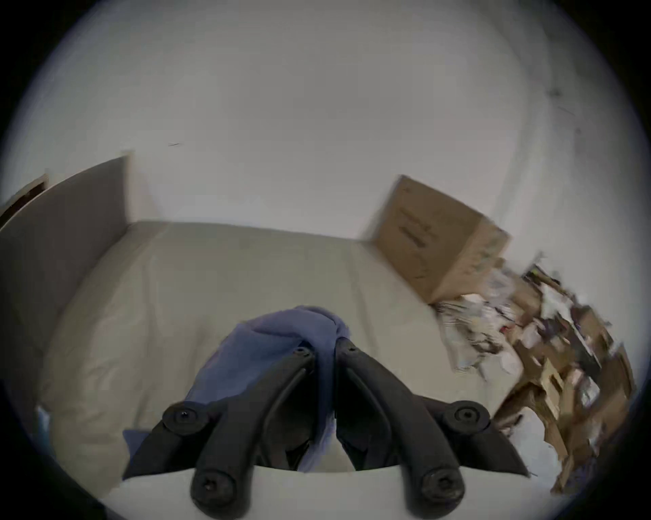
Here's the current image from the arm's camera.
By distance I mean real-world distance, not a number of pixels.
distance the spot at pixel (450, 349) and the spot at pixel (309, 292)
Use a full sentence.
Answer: distance from the spot at pixel (450, 349) to the spot at pixel (309, 292) is roughly 60.2cm
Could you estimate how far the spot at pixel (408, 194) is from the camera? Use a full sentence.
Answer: Measured from the camera, the spot at pixel (408, 194) is 101.1cm away.
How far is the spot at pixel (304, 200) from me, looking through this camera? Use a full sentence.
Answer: Relative to the camera, the spot at pixel (304, 200) sits at a depth of 99.1cm.
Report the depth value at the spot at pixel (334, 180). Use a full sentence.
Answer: Judging by eye, the spot at pixel (334, 180) is 97.3cm from the camera.
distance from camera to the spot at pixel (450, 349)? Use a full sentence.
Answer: Relative to the camera, the spot at pixel (450, 349) sits at a depth of 60.3cm.
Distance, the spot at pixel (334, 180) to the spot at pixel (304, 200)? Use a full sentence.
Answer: The direct distance between the spot at pixel (334, 180) and the spot at pixel (304, 200) works out to 19.5cm.
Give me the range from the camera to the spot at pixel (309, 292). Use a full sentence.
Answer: The estimated depth of the spot at pixel (309, 292) from the camera is 67.8cm.
